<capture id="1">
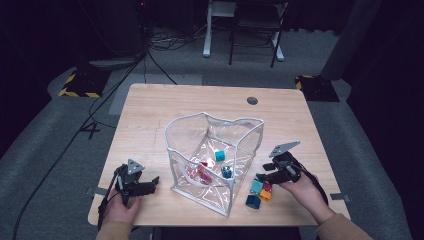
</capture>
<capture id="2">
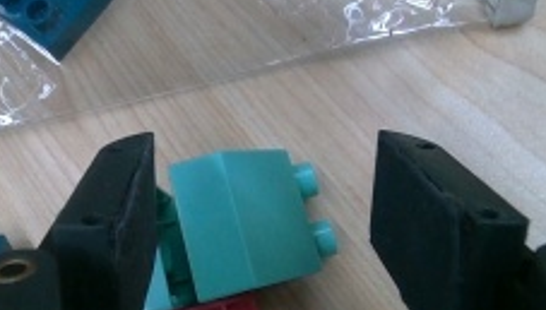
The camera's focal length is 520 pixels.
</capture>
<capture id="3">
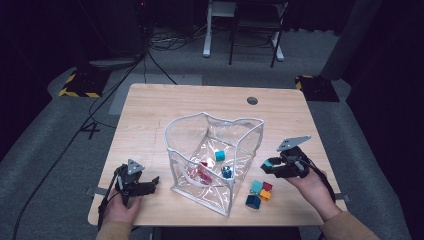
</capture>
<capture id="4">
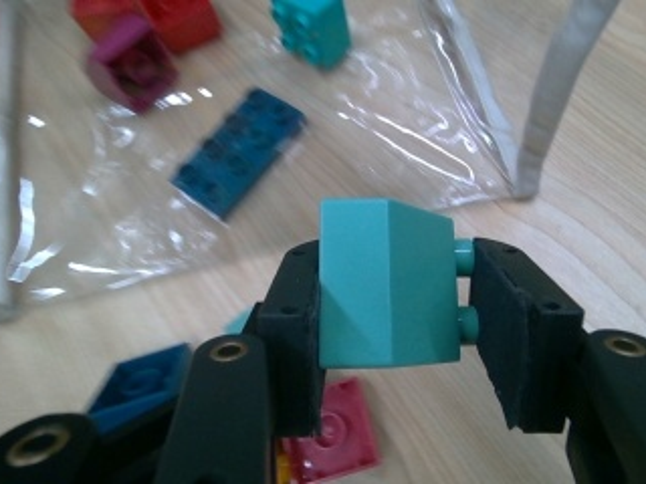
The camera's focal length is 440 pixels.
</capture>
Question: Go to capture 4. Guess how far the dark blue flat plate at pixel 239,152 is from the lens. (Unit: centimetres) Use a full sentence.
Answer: The z-distance from the camera to the dark blue flat plate at pixel 239,152 is 20.7 centimetres.

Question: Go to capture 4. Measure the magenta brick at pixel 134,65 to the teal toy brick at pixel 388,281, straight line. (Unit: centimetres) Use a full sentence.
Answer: The direct distance between the magenta brick at pixel 134,65 and the teal toy brick at pixel 388,281 works out to 19.2 centimetres.

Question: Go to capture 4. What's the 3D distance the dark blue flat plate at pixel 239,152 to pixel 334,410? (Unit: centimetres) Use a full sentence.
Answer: Going straight from the dark blue flat plate at pixel 239,152 to pixel 334,410 covers 12.1 centimetres.

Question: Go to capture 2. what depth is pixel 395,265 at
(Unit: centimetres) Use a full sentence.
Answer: Relative to the camera, pixel 395,265 sits at a depth of 9.4 centimetres.

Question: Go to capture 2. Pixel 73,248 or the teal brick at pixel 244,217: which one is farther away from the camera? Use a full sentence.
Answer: For pixel 73,248 versus the teal brick at pixel 244,217, the deeper object is the teal brick at pixel 244,217.

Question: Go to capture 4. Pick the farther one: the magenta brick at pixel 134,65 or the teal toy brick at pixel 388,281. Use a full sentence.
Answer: Checking the magenta brick at pixel 134,65 against the teal toy brick at pixel 388,281, the farther from the camera turns out to be the magenta brick.

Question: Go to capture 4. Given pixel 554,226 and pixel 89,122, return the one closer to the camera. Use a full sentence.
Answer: Depth-wise, of pixel 554,226 and pixel 89,122, the nearer is pixel 554,226.

